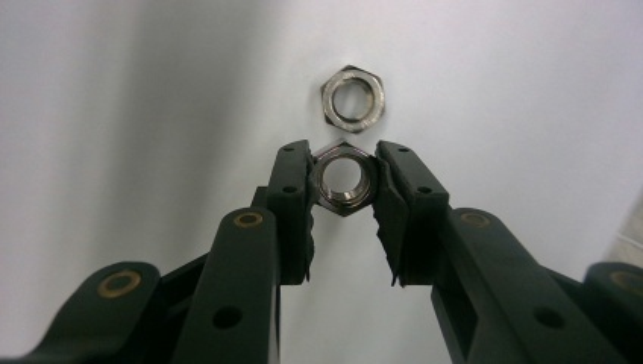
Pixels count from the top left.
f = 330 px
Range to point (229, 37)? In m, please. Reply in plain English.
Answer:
The estimated depth of point (229, 37) from the camera is 0.120 m.
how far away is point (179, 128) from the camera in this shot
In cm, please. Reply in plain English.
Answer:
Point (179, 128) sits 12.7 cm from the camera.
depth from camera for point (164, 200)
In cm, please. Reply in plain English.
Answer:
Point (164, 200) lies at roughly 13.3 cm from the camera.
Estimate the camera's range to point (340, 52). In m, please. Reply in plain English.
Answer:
The distance from the camera to point (340, 52) is 0.123 m.
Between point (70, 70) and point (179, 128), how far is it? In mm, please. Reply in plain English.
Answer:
The segment joining point (179, 128) and point (70, 70) has a length of 43 mm.
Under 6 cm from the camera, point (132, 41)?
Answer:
No
